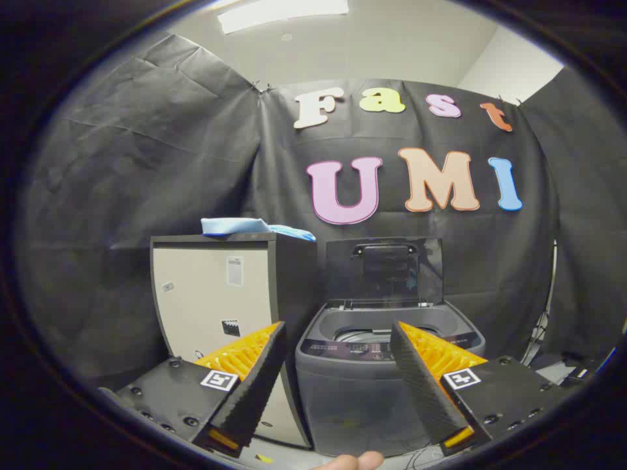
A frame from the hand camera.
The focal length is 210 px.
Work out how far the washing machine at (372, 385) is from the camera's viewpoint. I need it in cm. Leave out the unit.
26.4
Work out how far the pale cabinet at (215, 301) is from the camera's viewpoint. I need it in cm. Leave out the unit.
36.1
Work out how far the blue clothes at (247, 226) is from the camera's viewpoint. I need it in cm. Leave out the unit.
36.9
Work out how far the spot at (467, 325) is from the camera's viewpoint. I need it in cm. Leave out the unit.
32.3
